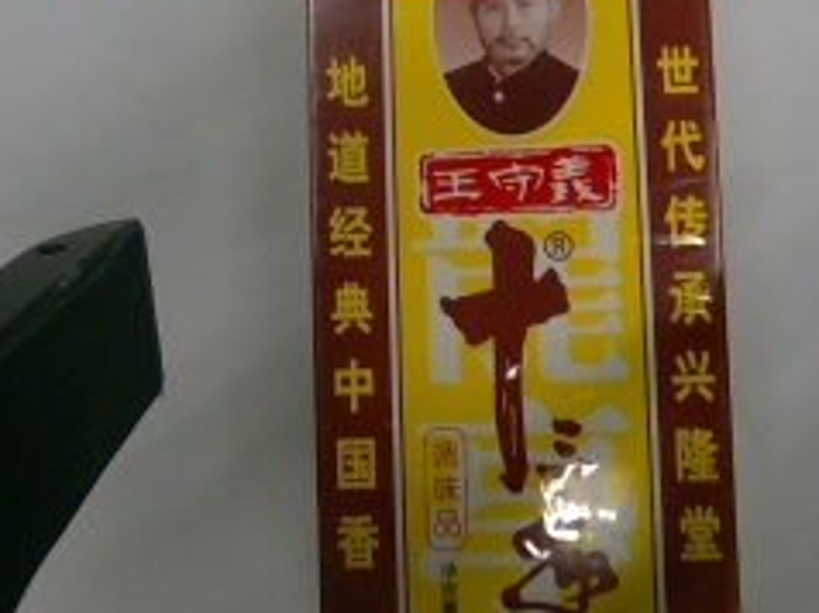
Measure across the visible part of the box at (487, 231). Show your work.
Physical size ≈ 5.8 cm
Edge pixels: (315, 236), (717, 226)
Apparent size = √((717 - 315)² + (236 - 226)²) = 402 px
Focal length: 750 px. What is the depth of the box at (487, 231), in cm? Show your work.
Depth = focal length × physical size / apparent size = 750 × 5.8 / 402 = 10.8 cm
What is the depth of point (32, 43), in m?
0.137
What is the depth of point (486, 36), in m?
0.110
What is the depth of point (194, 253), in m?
0.135
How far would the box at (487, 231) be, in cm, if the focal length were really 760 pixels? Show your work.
Depth = focal length × physical size / apparent size = 760 × 5.8 / 402 = 11.0 cm
